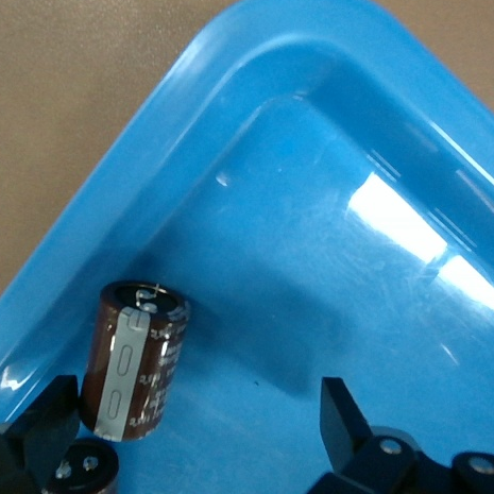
[request] The brown capacitor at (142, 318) would end up on which side, right or left, if the picture were turned through 180°?
[reply] Right
[request] Which side, left or right, should the arm veer to avoid clipping the brown capacitor?
[reply] Right
